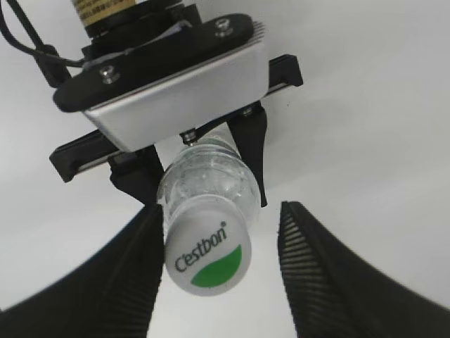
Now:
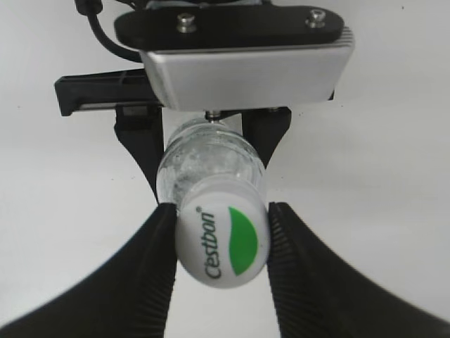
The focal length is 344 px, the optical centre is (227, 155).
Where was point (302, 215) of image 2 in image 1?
[324, 199]
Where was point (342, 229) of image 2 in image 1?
[370, 200]
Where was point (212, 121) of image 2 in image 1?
[191, 144]
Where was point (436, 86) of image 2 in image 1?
[415, 26]
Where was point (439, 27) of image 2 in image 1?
out of view
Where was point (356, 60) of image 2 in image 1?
[323, 31]
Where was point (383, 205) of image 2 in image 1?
[404, 163]
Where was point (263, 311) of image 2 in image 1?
hidden
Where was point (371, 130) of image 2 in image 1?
[364, 93]
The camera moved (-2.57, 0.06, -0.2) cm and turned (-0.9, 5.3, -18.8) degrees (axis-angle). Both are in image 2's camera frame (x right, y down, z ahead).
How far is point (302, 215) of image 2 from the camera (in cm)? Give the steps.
Match in image 1: (324, 199)
Lens distortion: small
Corrected for the turn = (324, 199) rotated by (0.9, -5.3, 18.8) degrees = (273, 216)
Parallax in x = 273 - 302 = -29 px
Pixels from centre = 273 - 227 = 46 px
Depth = (focal length * move right - pixels from centre * move ahead) / parallax = (344 * (-2.57) - 46 * (-0.2)) / (-29) = (-884.08 - (-9.2)) / (-29) = -874.88 / (-29) = 30.2 cm
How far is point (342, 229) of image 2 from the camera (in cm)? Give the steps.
Match in image 1: (370, 200)
Lens distortion: small
Corrected for the turn = (370, 200) rotated by (0.9, -5.3, 18.8) degrees = (314, 230)
Parallax in x = 314 - 342 = -28 px
Pixels from centre = 314 - 227 = 87 px
Depth = (focal length * move right - pixels from centre * move ahead) / parallax = (344 * (-2.57) - 87 * (-0.2)) / (-28) = (-884.08 - (-17.4)) / (-28) = -866.68 / (-28) = 31.0 cm
